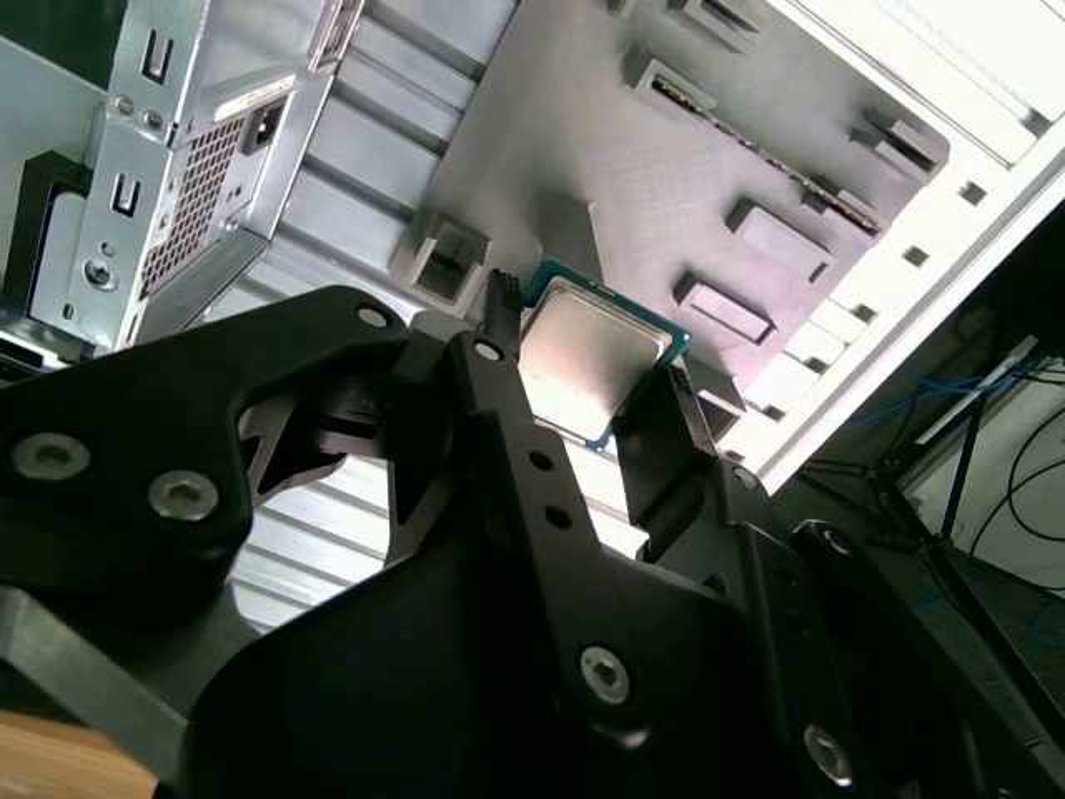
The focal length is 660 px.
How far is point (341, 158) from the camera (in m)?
0.332
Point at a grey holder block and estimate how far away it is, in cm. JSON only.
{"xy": [752, 223], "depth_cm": 33.4}
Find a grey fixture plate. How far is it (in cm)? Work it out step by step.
Location: (556, 125)
Edge pixels: (489, 68), (861, 254)
Apparent span = √((861 − 489)² + (254 − 68)²) = 416 px
Physical span ≈ 21.6 cm
Distance = focal length × physical span / apparent span = 660 × 21.6 / 416 = 34.3 cm
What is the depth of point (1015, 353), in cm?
107.5
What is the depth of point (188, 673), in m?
0.063
